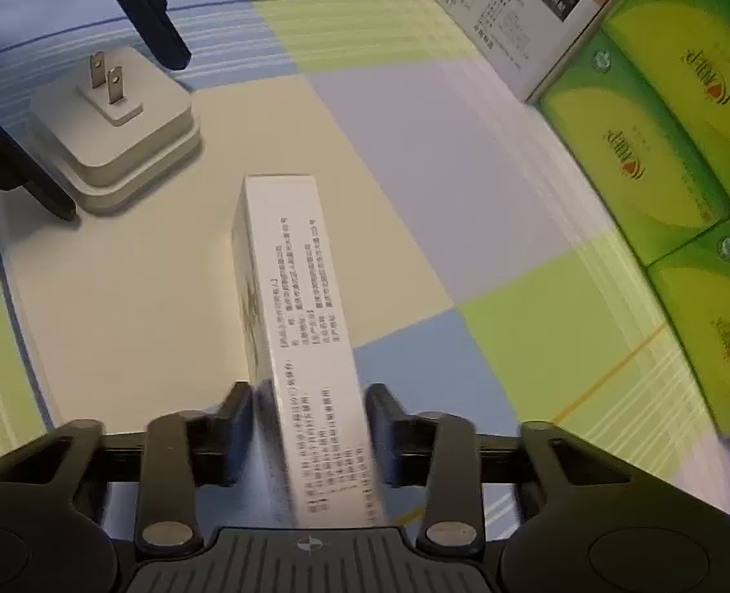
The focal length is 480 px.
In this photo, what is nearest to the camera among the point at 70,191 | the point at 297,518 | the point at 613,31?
the point at 297,518

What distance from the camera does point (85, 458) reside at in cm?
7.3

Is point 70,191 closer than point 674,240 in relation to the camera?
Yes

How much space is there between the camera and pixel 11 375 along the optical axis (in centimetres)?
13.9

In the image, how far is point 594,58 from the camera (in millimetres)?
243

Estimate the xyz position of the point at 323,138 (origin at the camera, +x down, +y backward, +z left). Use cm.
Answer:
(-7.7, -22.6, 1.9)

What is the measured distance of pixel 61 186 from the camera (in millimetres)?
164

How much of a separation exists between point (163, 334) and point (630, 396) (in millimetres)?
235

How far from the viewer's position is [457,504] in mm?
68

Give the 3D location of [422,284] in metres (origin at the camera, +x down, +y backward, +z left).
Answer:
(-0.005, -0.213, -0.025)

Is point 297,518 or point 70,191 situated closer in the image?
point 297,518

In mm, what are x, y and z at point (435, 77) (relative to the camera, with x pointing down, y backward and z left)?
(-133, -275, -46)

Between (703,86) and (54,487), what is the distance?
300 mm

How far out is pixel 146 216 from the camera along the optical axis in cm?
18.1

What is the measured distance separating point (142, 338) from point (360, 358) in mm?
84

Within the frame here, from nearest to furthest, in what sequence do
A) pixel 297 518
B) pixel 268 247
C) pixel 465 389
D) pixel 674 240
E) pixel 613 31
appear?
pixel 297 518 < pixel 268 247 < pixel 465 389 < pixel 613 31 < pixel 674 240

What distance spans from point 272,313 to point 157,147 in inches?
3.70

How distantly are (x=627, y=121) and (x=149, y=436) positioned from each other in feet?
0.939

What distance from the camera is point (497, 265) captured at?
0.233 meters

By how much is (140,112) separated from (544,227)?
211mm

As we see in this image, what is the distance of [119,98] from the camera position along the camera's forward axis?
16.0 cm

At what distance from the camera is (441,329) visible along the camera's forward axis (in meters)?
0.208
